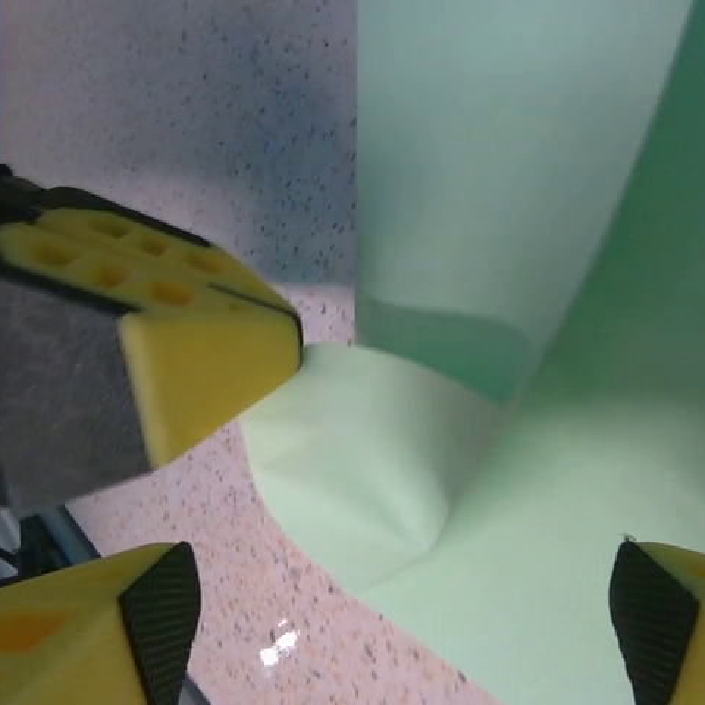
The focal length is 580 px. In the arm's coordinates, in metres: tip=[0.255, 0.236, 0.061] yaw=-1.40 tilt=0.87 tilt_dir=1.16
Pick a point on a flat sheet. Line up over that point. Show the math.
Flat sheet: pixel (614, 441)
Where the gripper would land: (568, 505)
Error right in the image ≈ 0.011 m
Error up in the image ≈ 0.016 m
Image right, in the arm's axes = (cos(yaw), sin(yaw)) = (cos(-1.40), sin(-1.40)) = (0.170, -0.985)
Image up, in the arm's axes = (-sin(yaw), cos(yaw)) = (0.985, 0.170)
Move = error right · image right + error up · image up = 0.011 · (0.170, -0.985) + 0.016 · (0.985, 0.170) = (0.018, -0.008) m
Target = tip + move = (0.255, 0.236) + (0.018, -0.008) = (0.273, 0.228) m
Distance to move = √(0.018² + (-0.008)²) = 0.01970 m
Lined up already (within 0.02 m)? 0.01970 < 0.02, so yes
